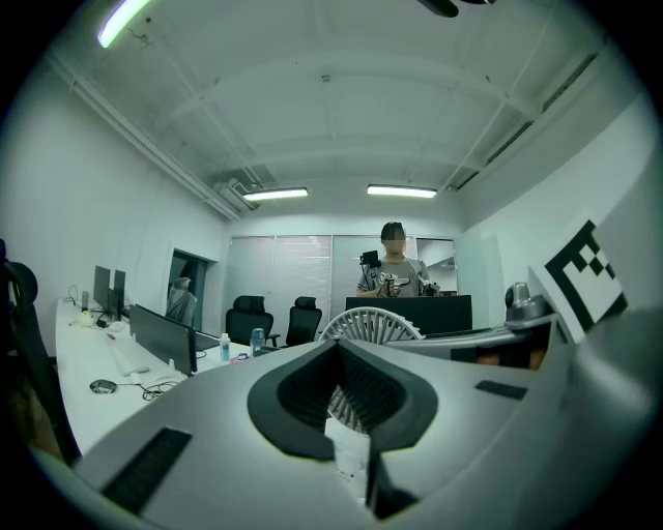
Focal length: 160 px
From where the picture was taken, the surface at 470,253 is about 2.292 metres away.
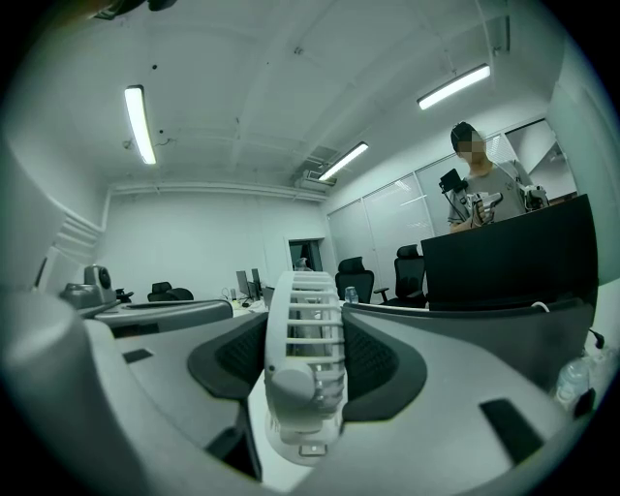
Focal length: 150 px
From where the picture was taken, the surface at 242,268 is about 2.704 metres away.
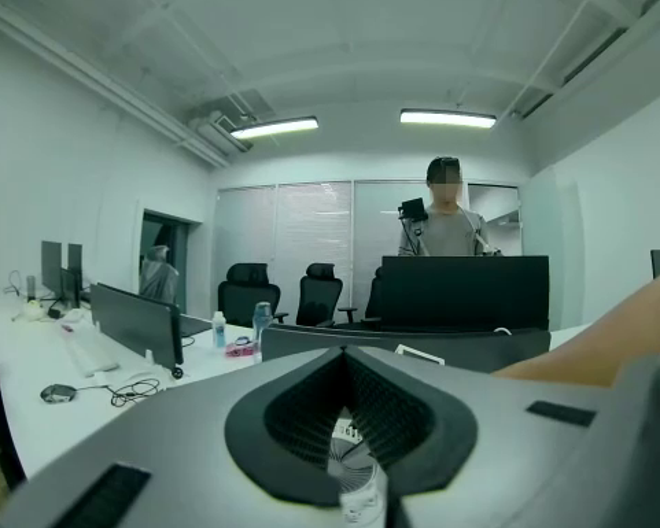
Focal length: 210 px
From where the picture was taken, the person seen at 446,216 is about 0.985 metres away.
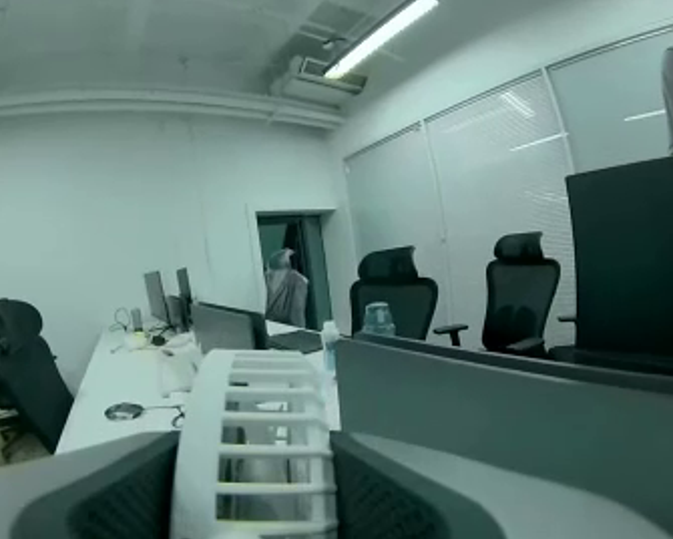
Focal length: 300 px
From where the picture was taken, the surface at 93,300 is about 2.080 metres away.
